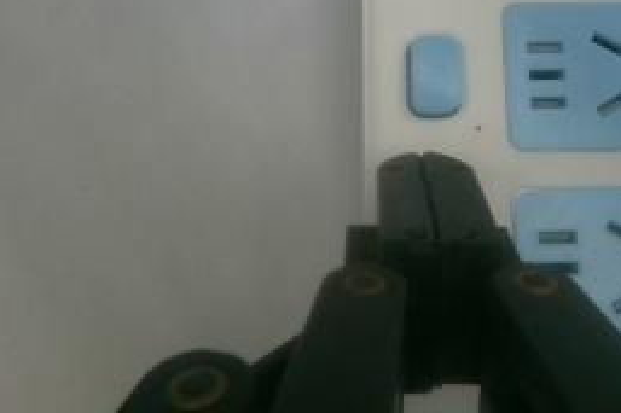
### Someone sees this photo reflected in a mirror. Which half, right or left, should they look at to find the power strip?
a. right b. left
b

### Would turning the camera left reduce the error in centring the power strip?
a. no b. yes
a

